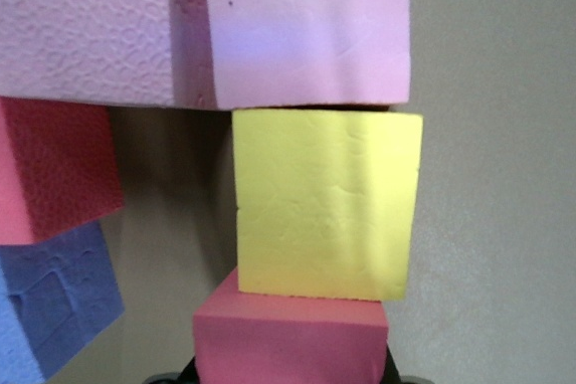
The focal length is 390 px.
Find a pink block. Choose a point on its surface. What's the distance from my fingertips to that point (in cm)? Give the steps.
Where the fingertips would meet: at (297, 366), depth ≈ 16.4 cm
Pink block: at (313, 38), depth ≈ 11.3 cm
Ahead = object depth - fingertip depth = 11.3 - 16.4 = -5.1 cm
Right of the fingertips ≈ 0.8 cm
Down from the fingertips ≈ -11.5 cm
Total distance = sqrt(ahead^2 + right^2 + down^2) = sqrt((-5.1)^2 + 0.8^2 + (-11.5)^2) = 12.6 cm
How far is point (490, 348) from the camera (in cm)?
19.9
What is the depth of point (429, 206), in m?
0.182
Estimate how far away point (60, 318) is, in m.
0.164
